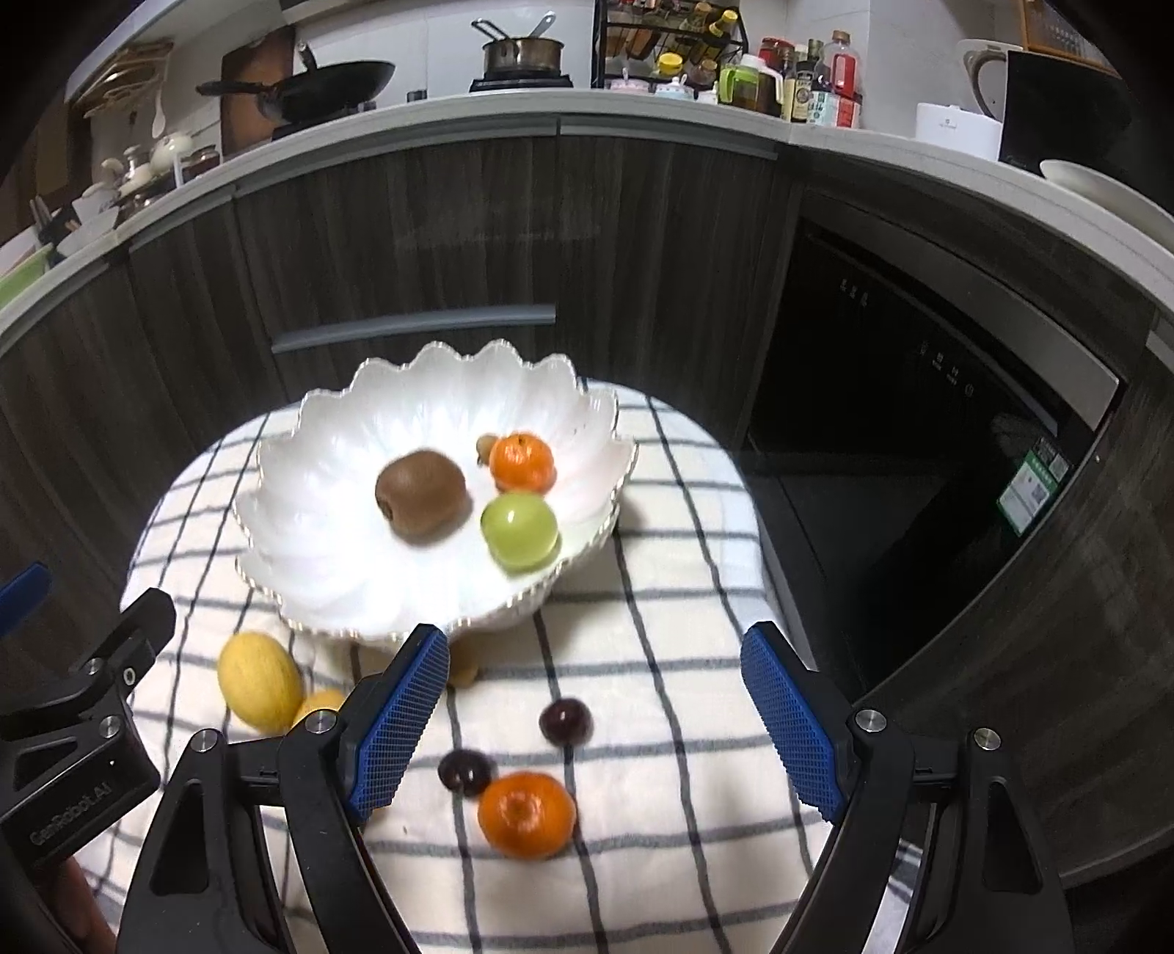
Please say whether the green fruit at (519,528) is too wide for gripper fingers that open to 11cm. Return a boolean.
false
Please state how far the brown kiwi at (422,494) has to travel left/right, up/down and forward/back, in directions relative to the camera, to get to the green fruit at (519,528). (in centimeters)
6.9 to the right / 2.0 down / 1.7 back
